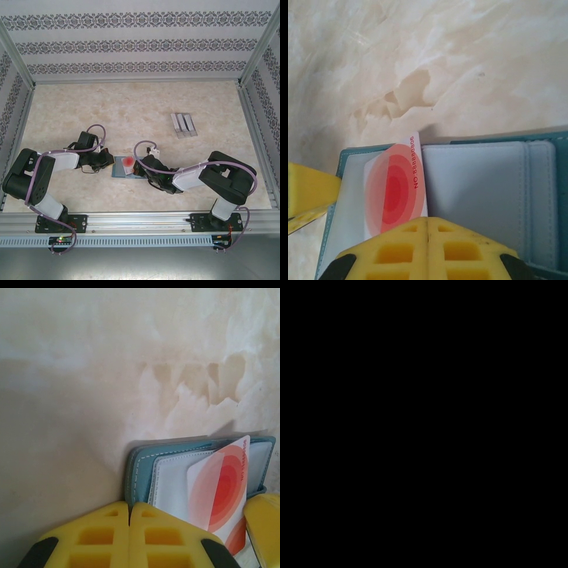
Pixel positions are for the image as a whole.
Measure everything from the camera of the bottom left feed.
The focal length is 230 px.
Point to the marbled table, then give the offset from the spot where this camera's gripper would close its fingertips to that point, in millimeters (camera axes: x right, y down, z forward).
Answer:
(61, 375), offset (-16, -49, -34)

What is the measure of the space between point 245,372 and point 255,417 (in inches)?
1.88

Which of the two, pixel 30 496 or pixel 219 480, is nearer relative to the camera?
pixel 30 496

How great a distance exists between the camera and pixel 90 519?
2.90 inches

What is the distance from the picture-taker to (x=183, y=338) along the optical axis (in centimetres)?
8.9

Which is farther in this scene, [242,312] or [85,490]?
[242,312]

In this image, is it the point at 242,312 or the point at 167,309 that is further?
the point at 242,312

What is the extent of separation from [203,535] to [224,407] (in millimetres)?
81

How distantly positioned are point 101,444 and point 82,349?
0.030m

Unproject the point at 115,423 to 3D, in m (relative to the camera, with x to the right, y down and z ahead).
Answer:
(-0.008, -0.002, 0.076)

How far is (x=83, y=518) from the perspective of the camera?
0.244 feet

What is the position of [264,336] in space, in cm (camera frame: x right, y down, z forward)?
(7.3, -5.4, 13.9)

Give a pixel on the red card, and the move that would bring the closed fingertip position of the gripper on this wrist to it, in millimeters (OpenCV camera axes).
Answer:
(224, 483), offset (52, -4, 37)

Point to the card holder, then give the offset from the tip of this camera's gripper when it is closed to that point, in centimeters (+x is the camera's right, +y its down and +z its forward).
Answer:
(140, 468), offset (0.4, -2.0, -0.8)

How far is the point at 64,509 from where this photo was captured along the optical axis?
0.235 feet

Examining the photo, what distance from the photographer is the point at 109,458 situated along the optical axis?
3.11 inches

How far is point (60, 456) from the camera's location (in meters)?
0.065

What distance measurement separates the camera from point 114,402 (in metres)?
0.074

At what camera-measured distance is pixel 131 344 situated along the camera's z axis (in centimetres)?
7.2
